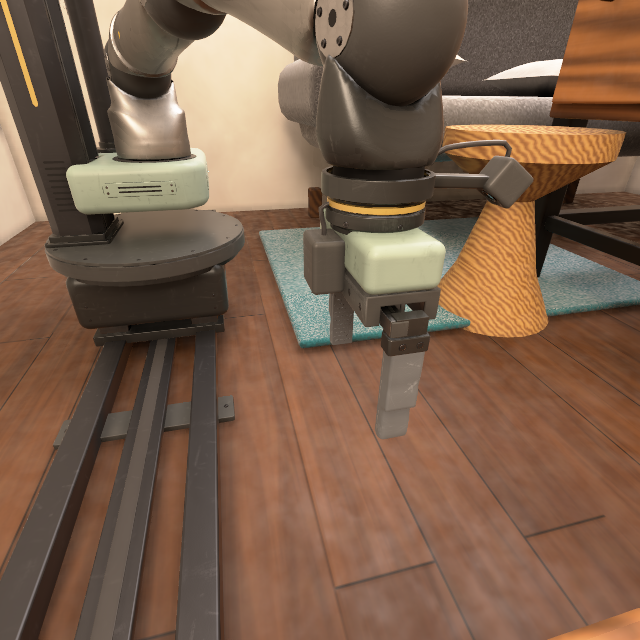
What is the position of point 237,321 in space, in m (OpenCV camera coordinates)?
(-0.215, 0.004, 0.999)

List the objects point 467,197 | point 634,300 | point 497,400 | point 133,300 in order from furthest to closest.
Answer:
1. point 467,197
2. point 634,300
3. point 133,300
4. point 497,400

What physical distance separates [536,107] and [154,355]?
1.398 metres

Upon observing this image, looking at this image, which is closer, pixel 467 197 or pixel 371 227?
pixel 371 227

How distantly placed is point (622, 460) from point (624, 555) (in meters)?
0.180

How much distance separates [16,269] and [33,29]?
36.50 inches

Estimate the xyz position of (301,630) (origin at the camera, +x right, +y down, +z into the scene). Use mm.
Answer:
(-20, 337, 416)

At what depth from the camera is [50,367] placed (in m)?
0.821

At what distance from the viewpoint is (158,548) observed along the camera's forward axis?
1.610 ft

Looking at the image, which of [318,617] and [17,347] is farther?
[17,347]

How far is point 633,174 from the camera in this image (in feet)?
8.087

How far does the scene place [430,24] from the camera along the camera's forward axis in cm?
17.3

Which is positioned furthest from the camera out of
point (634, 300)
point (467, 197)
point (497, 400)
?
point (467, 197)

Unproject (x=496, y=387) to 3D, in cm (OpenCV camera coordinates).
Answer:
(35.6, 13.6, 77.4)

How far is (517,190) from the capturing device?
0.244 metres

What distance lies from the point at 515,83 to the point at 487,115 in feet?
1.478

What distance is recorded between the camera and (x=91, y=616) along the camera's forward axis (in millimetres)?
403

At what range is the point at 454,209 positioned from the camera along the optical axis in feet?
6.796

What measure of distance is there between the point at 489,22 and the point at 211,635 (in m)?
2.195

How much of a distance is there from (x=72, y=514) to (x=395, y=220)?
0.569m

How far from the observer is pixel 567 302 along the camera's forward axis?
105.3 cm

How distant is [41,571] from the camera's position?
0.429 m
